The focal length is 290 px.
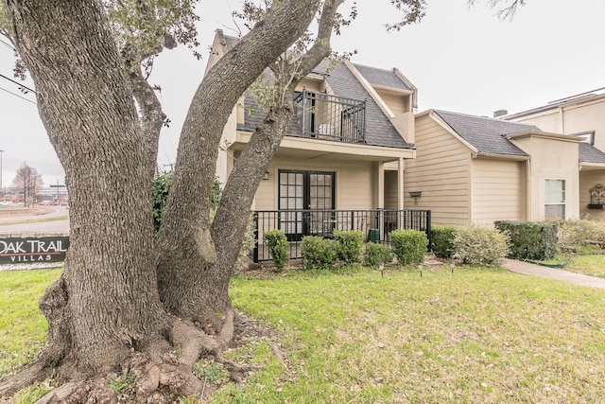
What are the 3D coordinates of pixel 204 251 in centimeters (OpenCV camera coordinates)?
(-95, 48, 284)

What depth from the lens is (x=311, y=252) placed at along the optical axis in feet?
19.9

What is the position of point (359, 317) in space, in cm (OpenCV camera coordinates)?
(73, 148, 376)

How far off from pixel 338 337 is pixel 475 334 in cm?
159

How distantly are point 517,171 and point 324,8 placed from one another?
333 inches

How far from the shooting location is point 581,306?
13.6 feet

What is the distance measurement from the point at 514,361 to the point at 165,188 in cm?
512

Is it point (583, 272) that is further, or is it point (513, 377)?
point (583, 272)

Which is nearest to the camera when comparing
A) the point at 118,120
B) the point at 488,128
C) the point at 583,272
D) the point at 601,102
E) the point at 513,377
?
the point at 118,120

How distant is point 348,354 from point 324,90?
8388 mm

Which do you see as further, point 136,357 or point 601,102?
point 601,102

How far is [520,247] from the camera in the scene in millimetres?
7734

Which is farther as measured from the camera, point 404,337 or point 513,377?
point 404,337

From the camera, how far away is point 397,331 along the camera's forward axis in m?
3.38

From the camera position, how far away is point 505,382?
2475 millimetres

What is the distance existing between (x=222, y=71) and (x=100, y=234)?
5.90 ft

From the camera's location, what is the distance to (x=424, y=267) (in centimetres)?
672

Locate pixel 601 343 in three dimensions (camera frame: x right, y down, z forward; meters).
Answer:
(3.20, 1.52, 3.13)

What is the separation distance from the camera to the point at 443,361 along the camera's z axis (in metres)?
2.78

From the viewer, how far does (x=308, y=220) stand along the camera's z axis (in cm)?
766

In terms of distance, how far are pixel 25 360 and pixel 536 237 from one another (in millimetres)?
9745

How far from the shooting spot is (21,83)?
5930mm

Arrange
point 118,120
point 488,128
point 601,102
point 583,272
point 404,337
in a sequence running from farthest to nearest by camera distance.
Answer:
point 601,102 > point 488,128 > point 583,272 > point 404,337 > point 118,120
